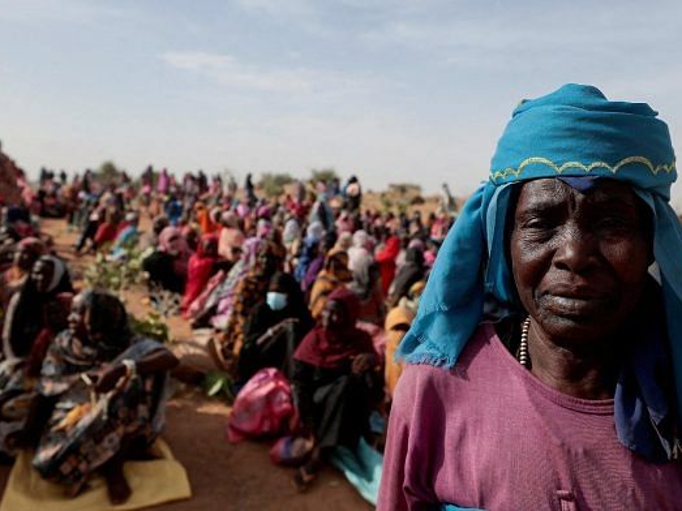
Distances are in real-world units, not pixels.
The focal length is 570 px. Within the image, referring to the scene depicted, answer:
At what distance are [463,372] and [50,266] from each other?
16.8 ft

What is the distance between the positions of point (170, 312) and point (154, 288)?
102 centimetres

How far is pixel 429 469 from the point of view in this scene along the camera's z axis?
4.38 feet

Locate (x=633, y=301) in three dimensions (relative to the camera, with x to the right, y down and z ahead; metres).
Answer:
(0.61, 0.10, 1.17)

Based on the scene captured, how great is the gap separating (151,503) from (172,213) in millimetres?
17150

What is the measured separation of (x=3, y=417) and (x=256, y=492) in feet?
7.27

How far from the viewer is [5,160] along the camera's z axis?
15294 mm

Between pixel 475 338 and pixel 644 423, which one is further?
pixel 475 338

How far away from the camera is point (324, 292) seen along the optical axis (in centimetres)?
678

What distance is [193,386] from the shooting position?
6547mm

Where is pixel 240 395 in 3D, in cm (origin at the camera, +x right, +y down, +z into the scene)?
(-93, 131, 538)

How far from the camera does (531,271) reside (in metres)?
1.22

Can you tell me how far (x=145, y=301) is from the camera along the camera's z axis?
34.6 feet

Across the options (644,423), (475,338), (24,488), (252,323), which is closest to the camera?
(644,423)

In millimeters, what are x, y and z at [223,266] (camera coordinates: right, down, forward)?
(-2085, 198, 10312)

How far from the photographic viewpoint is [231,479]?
469 cm

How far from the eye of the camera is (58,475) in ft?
13.9

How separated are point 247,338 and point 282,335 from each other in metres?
0.38

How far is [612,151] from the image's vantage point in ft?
3.80

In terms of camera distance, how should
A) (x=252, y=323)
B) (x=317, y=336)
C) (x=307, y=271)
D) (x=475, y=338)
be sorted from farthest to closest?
1. (x=307, y=271)
2. (x=252, y=323)
3. (x=317, y=336)
4. (x=475, y=338)

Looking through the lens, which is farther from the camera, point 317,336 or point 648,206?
point 317,336

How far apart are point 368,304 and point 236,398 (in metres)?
2.93

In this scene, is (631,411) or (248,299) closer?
(631,411)
